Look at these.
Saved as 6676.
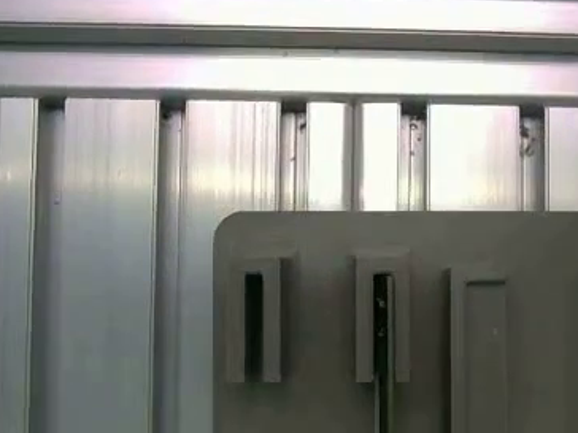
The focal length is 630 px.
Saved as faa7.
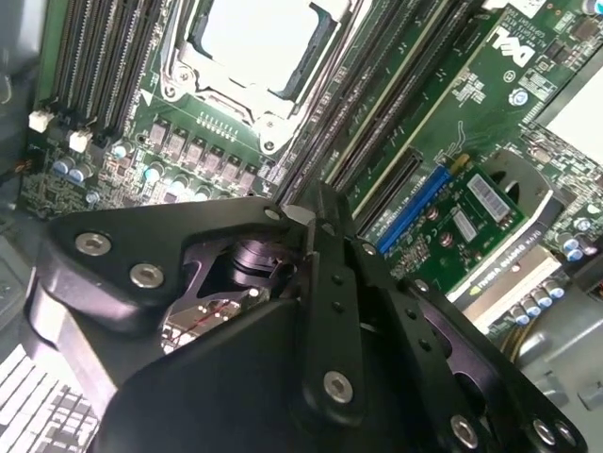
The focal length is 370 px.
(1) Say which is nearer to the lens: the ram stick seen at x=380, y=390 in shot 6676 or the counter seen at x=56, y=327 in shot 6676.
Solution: ram stick
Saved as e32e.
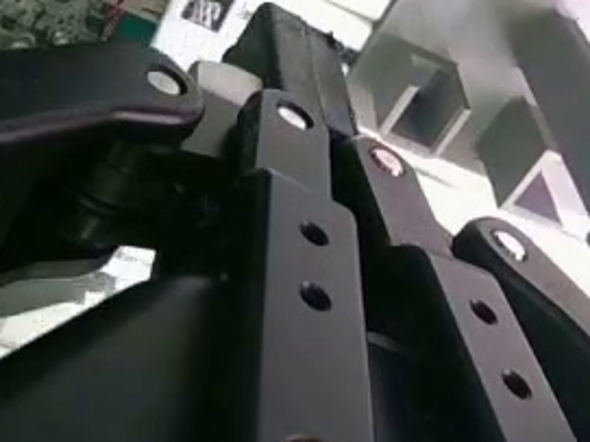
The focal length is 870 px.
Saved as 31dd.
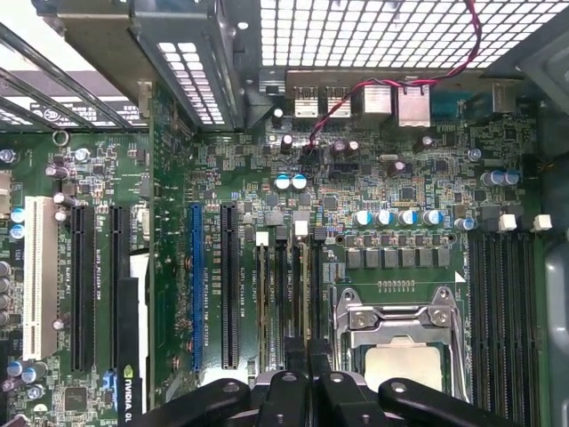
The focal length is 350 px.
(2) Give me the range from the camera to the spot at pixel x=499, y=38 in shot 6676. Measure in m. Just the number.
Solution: 0.206
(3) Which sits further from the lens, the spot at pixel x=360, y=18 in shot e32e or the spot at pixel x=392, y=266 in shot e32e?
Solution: spot at pixel x=360, y=18 in shot e32e
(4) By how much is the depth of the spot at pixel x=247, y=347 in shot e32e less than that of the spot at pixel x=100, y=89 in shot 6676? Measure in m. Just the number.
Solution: 0.140
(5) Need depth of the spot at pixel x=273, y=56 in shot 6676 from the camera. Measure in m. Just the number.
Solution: 0.214
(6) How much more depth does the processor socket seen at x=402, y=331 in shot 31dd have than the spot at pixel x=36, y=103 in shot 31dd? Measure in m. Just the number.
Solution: 0.035
